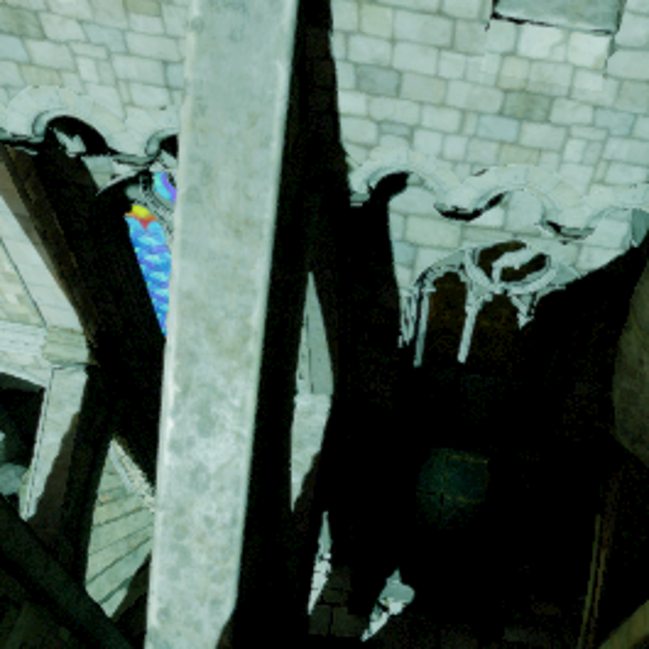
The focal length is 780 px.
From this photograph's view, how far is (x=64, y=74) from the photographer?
8061 mm

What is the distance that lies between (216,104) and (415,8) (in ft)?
6.05

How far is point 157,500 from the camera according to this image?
8.04 metres

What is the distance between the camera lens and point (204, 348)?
24.2 feet

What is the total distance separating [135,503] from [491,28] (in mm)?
16823

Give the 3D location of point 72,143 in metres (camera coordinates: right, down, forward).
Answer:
(-2.99, -2.28, 10.09)

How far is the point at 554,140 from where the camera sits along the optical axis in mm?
7161

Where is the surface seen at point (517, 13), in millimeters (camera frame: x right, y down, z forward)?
(1697, -2728, 6431)

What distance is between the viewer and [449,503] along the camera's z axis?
20.2m

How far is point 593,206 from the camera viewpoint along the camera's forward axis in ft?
25.4

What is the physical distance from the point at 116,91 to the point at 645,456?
7247 mm

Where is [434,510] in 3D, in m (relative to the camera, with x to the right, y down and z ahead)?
(2.92, 4.60, 20.10)

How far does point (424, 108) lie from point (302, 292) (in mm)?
2317

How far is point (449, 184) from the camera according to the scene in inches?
315

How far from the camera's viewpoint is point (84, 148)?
1016 centimetres

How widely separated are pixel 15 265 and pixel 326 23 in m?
7.74

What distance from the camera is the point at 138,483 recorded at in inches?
763

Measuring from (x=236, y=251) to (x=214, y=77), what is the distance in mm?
1475

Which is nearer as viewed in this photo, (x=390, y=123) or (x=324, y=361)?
(x=390, y=123)
